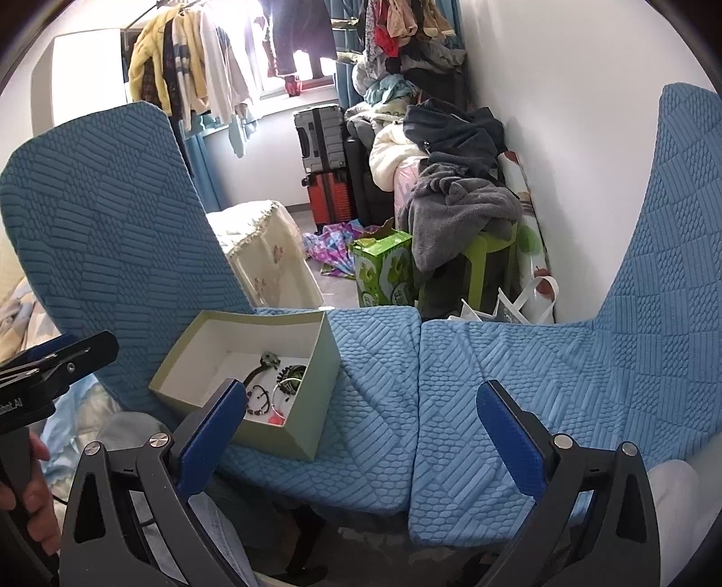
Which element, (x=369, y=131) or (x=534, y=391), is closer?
(x=534, y=391)

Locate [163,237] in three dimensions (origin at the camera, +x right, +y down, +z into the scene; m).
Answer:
(-0.316, -0.104, 0.361)

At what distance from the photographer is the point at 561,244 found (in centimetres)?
63.1

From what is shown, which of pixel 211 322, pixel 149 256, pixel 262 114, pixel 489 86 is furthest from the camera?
pixel 262 114

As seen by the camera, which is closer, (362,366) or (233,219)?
(362,366)

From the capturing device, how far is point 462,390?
0.367m

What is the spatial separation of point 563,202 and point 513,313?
357mm

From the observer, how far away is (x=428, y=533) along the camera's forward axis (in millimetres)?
219

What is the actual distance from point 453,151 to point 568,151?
39.7 centimetres

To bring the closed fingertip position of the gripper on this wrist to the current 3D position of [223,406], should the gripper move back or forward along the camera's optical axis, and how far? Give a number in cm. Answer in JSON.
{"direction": "back", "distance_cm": 4.4}

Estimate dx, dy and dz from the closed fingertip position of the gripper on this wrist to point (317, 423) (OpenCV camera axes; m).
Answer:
(-0.055, 0.122, 0.204)

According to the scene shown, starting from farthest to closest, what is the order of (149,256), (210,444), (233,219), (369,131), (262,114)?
(262,114) > (369,131) > (233,219) > (149,256) > (210,444)

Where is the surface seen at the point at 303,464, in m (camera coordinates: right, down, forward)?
(-0.071, 0.213, 0.313)

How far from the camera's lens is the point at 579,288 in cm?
55.8

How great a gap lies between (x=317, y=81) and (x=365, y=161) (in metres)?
0.905

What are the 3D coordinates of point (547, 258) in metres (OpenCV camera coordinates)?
(0.593, -0.132, 0.718)

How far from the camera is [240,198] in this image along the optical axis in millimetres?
2266

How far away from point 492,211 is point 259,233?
60.5 cm

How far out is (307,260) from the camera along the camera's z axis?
1.550 metres

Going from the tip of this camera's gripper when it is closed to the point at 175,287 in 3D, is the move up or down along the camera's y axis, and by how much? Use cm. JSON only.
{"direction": "up", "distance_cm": 5.9}

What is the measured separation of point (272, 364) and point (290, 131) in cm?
206.0

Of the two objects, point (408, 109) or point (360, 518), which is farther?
point (408, 109)

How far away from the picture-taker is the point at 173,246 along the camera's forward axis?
0.381m

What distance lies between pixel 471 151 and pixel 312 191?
106.3 cm

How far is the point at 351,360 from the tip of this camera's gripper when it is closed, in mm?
319

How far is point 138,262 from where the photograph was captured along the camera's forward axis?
31.3 centimetres

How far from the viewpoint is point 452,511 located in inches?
9.22
